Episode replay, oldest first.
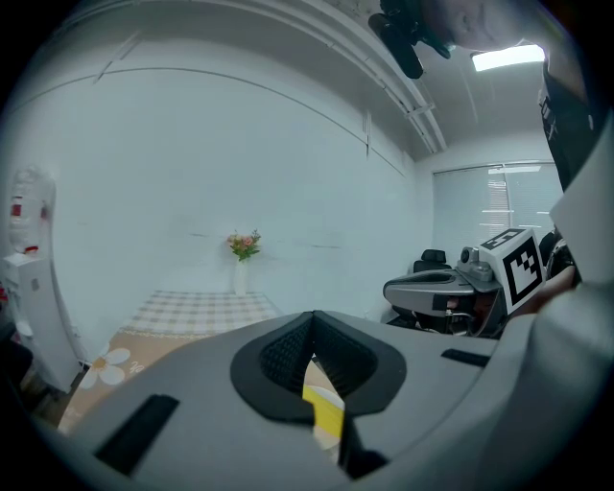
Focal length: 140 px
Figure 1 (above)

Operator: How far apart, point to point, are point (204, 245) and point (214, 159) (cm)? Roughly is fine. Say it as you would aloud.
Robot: forty-seven centimetres
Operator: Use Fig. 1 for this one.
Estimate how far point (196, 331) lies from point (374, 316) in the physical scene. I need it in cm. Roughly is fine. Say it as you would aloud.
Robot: one hundred seventy-three centimetres
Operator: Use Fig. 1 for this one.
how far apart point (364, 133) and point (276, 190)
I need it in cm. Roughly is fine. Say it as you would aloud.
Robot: one hundred twenty-two centimetres
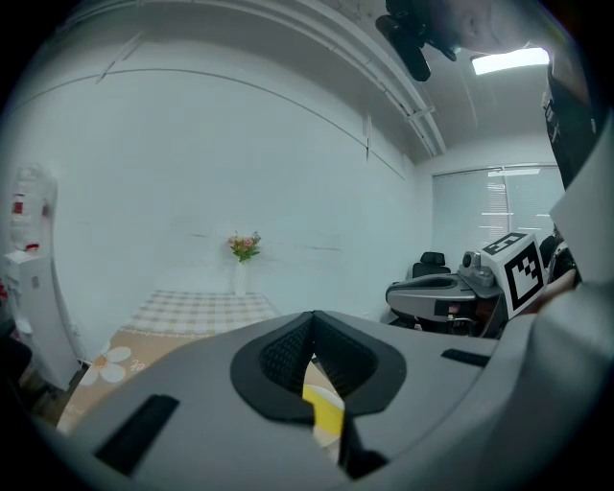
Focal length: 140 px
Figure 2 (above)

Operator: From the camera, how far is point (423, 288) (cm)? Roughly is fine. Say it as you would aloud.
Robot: thirteen centimetres
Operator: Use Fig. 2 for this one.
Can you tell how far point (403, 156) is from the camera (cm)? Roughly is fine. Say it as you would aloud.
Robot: one hundred eighty-two centimetres
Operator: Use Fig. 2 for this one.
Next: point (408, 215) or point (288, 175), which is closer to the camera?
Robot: point (288, 175)
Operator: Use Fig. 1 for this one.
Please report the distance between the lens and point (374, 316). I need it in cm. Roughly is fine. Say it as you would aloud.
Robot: one hundred fifty-three centimetres
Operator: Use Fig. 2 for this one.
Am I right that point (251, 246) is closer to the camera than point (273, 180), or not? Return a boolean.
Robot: true
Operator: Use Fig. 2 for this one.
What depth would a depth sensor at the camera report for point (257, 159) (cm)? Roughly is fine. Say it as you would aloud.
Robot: seventy-seven centimetres
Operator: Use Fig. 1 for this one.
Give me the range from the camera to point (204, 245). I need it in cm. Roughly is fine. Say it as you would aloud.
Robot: sixty-six centimetres
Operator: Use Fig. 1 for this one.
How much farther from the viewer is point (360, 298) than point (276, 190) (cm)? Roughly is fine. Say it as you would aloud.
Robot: forty-nine centimetres
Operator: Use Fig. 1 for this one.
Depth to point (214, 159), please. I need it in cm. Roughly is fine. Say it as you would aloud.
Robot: sixty-four centimetres
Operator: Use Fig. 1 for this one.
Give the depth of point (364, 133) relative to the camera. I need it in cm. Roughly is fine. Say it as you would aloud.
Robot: one hundred twenty-eight centimetres
